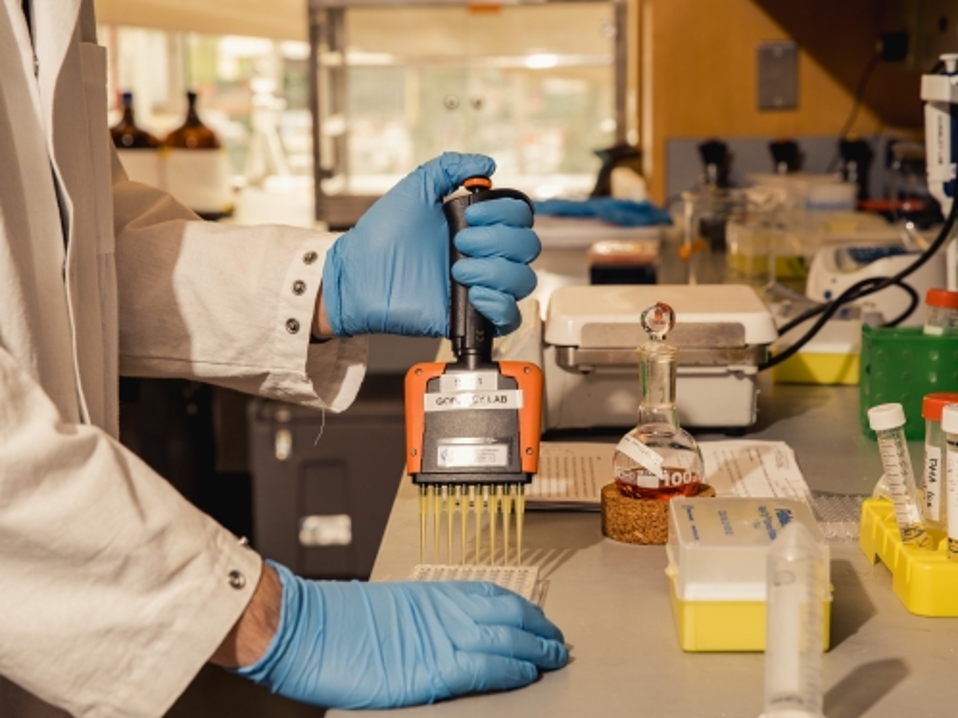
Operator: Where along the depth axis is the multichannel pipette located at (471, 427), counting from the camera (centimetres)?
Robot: Estimated at 144.7 centimetres.
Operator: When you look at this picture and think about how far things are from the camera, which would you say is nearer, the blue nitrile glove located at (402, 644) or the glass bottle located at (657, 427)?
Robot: That would be the blue nitrile glove.
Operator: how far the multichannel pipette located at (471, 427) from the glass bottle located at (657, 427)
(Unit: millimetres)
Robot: About 186 millimetres apart.
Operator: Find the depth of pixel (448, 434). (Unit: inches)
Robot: Depth: 57.1 inches.
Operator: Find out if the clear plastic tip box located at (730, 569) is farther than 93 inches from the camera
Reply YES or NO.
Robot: NO
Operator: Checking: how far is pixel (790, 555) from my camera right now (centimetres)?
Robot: Depth: 116.3 centimetres.
